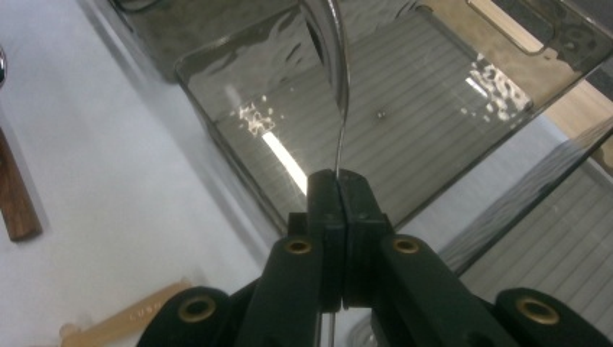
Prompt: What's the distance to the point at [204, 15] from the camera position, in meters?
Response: 0.230

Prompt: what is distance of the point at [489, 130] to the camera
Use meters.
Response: 0.270

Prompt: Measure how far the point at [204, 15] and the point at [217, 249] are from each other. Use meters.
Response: 0.171

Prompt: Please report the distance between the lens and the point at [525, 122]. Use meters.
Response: 0.273

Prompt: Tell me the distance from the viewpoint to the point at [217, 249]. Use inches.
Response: 8.7

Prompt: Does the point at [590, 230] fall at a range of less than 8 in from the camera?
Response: No

